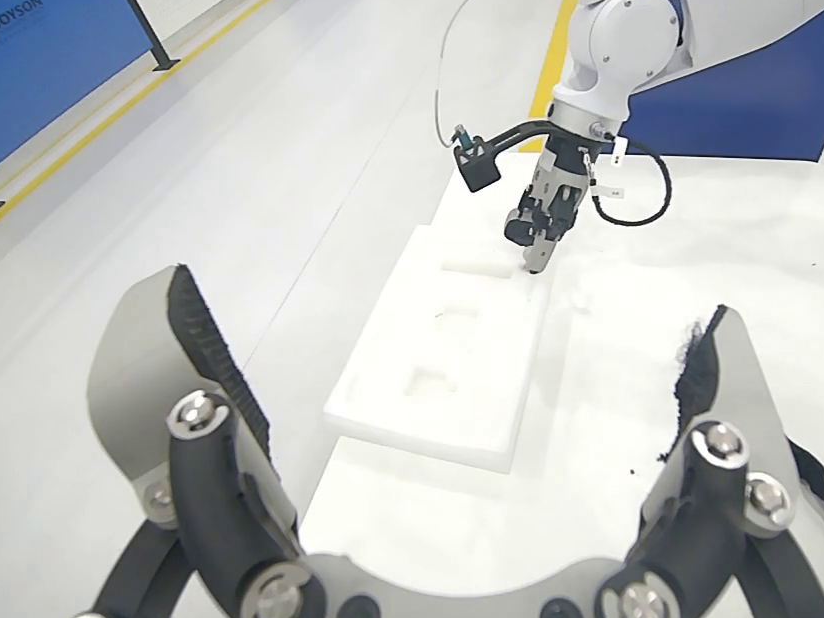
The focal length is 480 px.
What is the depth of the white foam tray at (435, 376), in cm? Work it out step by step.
Physical size ≈ 20.0 cm
Edges: (366, 324), (531, 362)
Size in pixels = √((531 - 366)² + (362 - 324)²) = 169 px
Depth = focal length · physical size / size in pixels = 480 · 20.0 / 169 = 56.8 cm
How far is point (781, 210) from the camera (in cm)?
65.7
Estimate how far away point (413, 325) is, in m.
0.572
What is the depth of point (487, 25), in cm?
267.5
